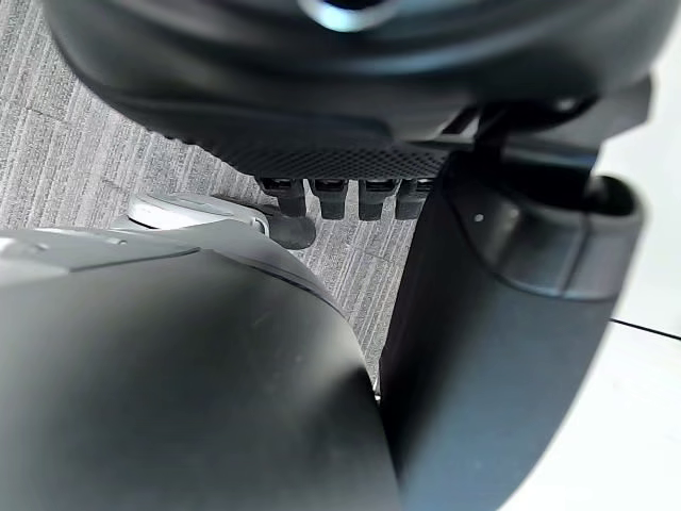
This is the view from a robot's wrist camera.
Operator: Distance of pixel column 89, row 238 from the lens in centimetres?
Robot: 8.6 centimetres
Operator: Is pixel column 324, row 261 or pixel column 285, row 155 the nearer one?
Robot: pixel column 285, row 155
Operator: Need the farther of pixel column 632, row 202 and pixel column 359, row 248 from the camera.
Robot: pixel column 359, row 248
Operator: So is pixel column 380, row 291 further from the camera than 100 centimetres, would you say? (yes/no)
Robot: no
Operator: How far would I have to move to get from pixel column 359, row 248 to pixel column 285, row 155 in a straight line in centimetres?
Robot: 53.2 centimetres
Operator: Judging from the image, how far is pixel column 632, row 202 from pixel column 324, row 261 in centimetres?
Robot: 55.8 centimetres
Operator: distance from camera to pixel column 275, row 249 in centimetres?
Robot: 12.1 centimetres
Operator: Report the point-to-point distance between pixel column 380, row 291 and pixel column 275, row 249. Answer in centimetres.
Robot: 52.4 centimetres
